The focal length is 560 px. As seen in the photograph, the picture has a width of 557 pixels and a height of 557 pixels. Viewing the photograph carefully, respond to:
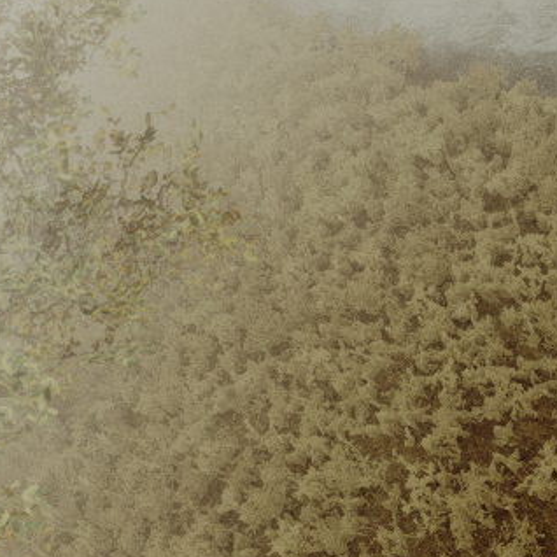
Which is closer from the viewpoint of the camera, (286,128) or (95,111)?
(286,128)

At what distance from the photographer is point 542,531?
581 cm

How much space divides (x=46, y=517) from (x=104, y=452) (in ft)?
4.43

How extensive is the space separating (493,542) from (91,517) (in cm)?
615

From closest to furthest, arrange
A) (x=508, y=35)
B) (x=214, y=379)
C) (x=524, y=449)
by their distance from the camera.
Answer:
(x=524, y=449) → (x=214, y=379) → (x=508, y=35)

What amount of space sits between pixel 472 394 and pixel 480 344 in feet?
2.22

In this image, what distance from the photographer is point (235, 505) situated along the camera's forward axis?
754cm

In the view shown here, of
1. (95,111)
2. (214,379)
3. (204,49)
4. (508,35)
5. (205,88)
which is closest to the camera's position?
(214,379)

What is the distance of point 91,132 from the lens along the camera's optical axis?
58.6 feet

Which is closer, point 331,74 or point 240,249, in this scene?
point 240,249

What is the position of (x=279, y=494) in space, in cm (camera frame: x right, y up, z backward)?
(-2, -276, -716)

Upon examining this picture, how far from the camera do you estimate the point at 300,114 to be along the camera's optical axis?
1220 centimetres

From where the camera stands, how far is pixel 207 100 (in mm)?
14603

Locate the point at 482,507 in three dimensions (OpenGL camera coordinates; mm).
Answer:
(2153, -2455, -6209)

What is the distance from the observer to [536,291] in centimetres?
718

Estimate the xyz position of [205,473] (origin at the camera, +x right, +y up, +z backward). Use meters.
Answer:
(-1.10, -2.87, -8.14)

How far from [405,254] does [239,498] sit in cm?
410

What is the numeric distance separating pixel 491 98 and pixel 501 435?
532 centimetres

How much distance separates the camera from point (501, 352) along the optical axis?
22.8 ft

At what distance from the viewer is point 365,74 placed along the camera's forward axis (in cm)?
1133

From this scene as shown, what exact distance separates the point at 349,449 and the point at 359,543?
3.89ft

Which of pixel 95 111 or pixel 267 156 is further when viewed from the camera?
pixel 95 111

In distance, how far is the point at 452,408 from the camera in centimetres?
661
